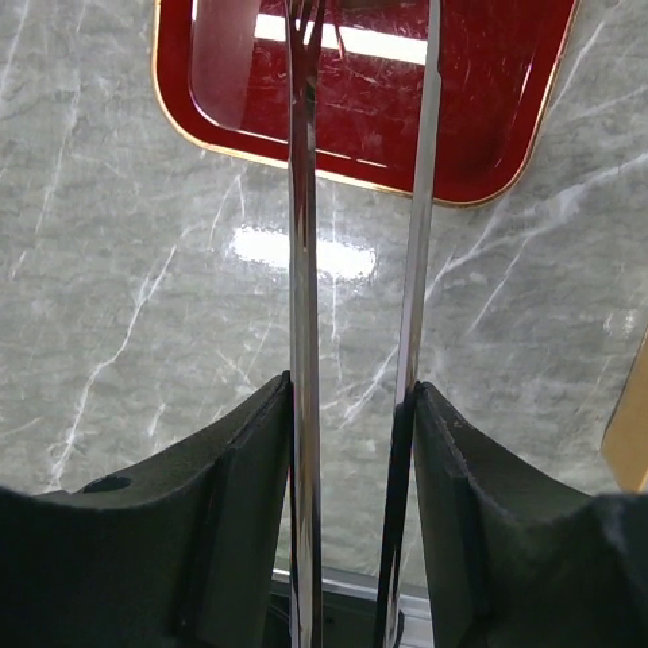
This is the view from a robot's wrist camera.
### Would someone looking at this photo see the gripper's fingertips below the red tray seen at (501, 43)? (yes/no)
Yes.

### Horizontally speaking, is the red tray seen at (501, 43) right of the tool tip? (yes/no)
Yes.

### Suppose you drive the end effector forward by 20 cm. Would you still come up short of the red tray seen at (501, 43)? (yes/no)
No.

